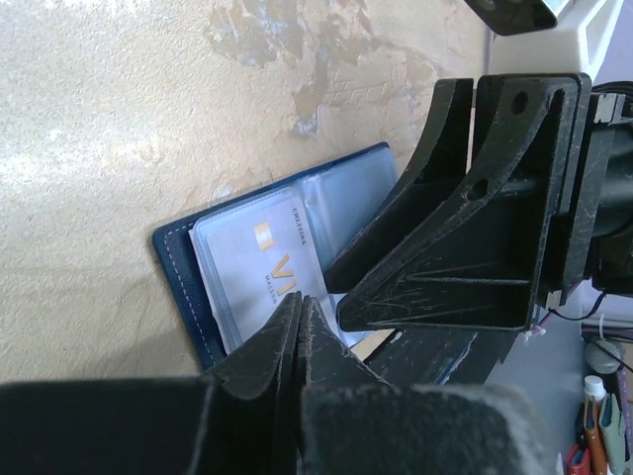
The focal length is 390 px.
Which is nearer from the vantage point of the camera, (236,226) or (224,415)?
(224,415)

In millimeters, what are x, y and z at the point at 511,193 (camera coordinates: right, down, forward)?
(71, -18, 143)

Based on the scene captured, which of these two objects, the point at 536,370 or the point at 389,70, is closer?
the point at 389,70

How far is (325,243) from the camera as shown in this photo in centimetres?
19.6

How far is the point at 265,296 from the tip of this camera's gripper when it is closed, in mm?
23

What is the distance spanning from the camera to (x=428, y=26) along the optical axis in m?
0.30

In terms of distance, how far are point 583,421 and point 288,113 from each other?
0.70m

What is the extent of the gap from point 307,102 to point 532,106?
0.358 feet

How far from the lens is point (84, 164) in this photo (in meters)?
0.12

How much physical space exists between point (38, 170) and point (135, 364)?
71 mm

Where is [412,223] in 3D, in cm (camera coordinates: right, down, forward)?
(4.5, -0.9, 19.3)

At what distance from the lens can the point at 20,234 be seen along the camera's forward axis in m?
0.11

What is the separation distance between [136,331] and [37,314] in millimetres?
31

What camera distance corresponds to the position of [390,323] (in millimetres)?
168

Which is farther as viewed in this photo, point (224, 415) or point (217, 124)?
point (217, 124)

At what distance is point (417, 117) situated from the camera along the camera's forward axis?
0.28m

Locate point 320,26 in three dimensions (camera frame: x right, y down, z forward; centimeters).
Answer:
(-0.1, -11.7, 20.9)

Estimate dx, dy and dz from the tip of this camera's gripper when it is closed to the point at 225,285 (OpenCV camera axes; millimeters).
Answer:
(-30, -7, 4)

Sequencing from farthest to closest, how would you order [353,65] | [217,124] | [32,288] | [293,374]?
[353,65]
[217,124]
[32,288]
[293,374]

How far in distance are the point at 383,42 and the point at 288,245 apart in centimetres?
16.5

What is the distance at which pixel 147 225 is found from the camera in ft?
0.46

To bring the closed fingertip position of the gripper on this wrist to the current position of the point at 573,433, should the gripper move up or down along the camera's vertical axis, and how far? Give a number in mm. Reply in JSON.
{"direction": "down", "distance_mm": 281}

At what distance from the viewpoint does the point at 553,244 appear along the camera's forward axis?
0.16 meters

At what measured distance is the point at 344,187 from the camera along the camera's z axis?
8.15 inches

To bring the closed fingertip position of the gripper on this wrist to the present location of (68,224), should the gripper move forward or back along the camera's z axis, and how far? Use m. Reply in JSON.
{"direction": "back", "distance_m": 0.027}

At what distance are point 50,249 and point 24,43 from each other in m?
0.06

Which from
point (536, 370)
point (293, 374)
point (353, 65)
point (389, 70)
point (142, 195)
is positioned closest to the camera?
point (293, 374)
